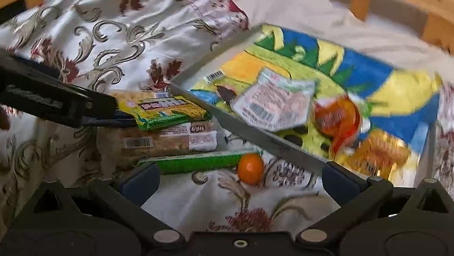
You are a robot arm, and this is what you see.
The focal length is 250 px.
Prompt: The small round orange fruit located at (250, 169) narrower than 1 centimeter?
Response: No.

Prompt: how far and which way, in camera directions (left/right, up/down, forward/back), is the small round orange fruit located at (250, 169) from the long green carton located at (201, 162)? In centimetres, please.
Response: Right: 5.3 centimeters, down: 0.5 centimeters, back: 0.8 centimeters.

